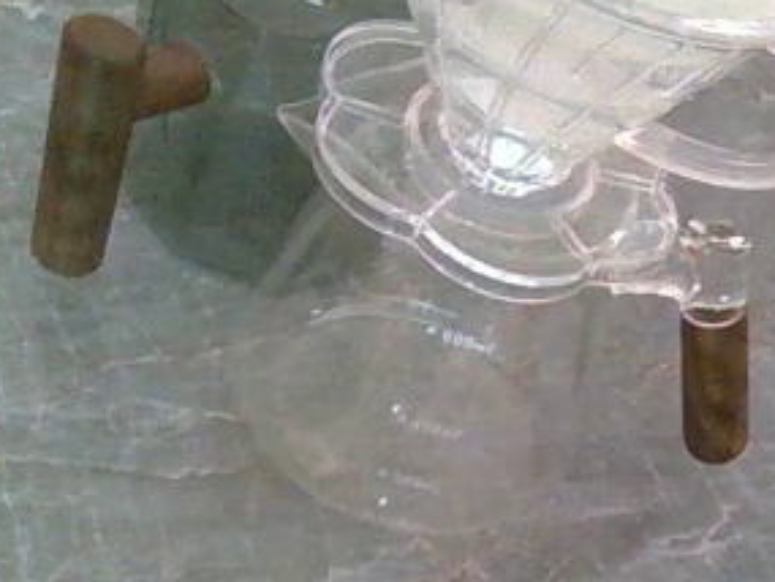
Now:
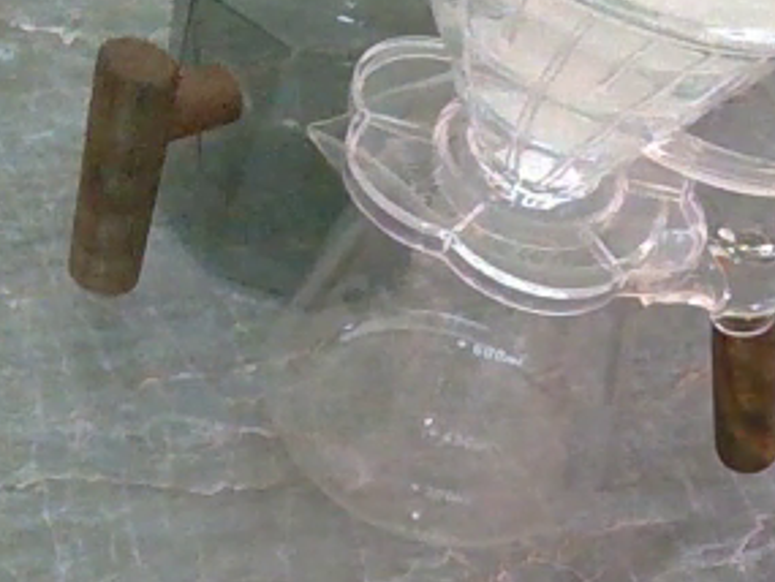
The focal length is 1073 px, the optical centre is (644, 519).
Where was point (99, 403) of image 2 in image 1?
[61, 385]
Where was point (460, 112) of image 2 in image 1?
[432, 98]
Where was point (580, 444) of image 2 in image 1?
[548, 433]
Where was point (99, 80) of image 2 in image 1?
[64, 57]
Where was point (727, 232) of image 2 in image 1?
[697, 223]
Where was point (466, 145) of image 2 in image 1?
[437, 131]
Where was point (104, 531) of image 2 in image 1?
[66, 515]
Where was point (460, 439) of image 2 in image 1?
[428, 426]
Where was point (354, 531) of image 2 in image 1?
[321, 517]
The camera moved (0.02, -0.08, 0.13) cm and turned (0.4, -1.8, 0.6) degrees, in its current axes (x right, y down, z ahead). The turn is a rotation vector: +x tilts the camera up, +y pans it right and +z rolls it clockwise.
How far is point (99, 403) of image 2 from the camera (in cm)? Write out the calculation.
Match in image 1: (61, 385)
Lens distortion: small
With the camera's turn undone = (61, 385) rotated by (-0.4, 1.8, -0.6) degrees = (103, 401)
Disparity in x = 103 - 99 = 4 px, too small to triangulate
Depth by eye: about 31.8 cm
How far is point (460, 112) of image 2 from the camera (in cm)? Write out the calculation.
Match in image 1: (432, 98)
Lens distortion: small
With the camera's turn undone = (432, 98) rotated by (-0.4, 1.8, -0.6) degrees = (463, 111)
Disparity in x = 463 - 460 = 3 px, too small to triangulate
Depth by eye: about 26.2 cm
